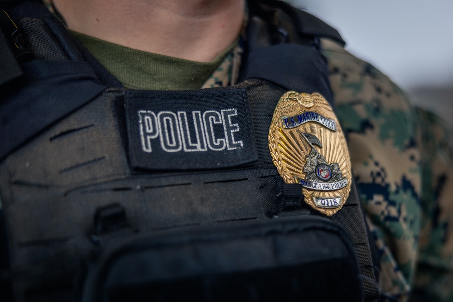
How long do you think the police patch seen at (190,129) is? Measure in cm. Number only. 7.4
In the real world, how wide is the gold police badge seen at (310,150)? Measure in cm. Number only. 4.6
What's the end-to-end length of the gold police badge seen at (310,150)? Measure in cm. Number only. 8.0
